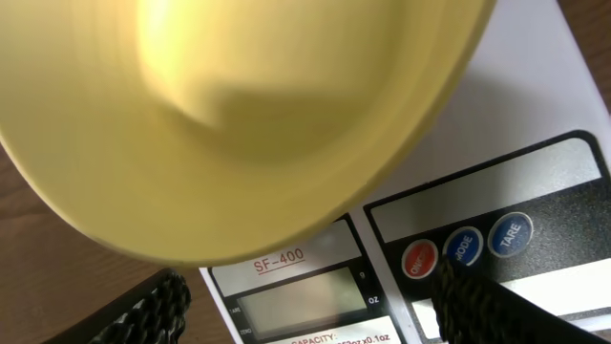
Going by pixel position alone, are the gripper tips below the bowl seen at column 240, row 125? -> yes
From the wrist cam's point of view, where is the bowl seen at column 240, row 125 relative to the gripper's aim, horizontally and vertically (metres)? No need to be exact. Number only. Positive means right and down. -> -0.02, -0.04
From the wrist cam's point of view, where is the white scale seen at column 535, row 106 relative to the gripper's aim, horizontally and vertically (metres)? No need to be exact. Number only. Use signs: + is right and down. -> 0.07, -0.05
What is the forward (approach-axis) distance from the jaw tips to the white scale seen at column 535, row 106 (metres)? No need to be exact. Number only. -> 0.02
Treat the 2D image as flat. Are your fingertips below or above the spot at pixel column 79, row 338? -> above
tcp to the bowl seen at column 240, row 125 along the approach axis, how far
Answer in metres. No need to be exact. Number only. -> 0.03
